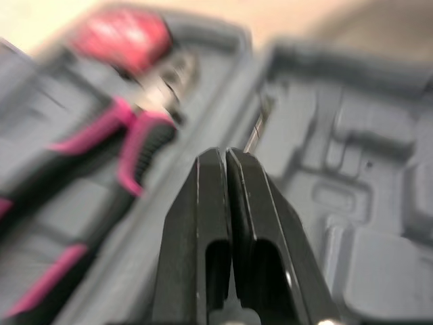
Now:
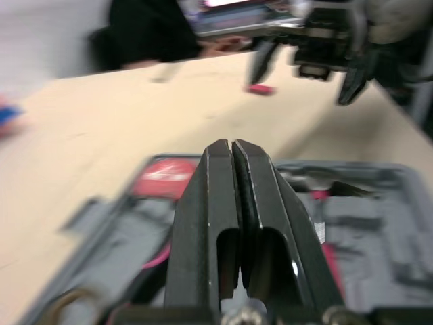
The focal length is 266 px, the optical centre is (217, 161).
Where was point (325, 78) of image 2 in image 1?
out of view
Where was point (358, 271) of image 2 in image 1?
[374, 197]
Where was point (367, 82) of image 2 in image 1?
out of view
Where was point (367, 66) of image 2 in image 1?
out of view
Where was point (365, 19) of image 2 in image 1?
out of view
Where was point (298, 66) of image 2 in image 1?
out of view
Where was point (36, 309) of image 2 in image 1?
out of view
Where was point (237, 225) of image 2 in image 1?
on the gripper
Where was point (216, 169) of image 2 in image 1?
on the gripper
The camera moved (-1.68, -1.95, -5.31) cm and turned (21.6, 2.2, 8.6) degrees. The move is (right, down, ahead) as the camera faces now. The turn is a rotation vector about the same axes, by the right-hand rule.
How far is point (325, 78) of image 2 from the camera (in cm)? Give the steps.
Same point in image 1: out of view, so can't triangulate
Depth ~ 26.1 cm
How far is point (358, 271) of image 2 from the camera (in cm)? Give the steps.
Same point in image 1: (374, 197)
Lens distortion: small
Without the rotation = (374, 197) rotated by (-21.6, -2.2, -8.6) degrees = (389, 280)
Parallax in x = 389 - 358 = 31 px
Pixels from centre = 389 - 217 = 172 px
Depth = (focal length * move right - pixels from centre * move ahead) / parallax = (266 * (-1.68) - 172 * (-5.31)) / 31 = (-446.88 - (-913.32)) / 31 = 466.44 / 31 = 15.0 cm
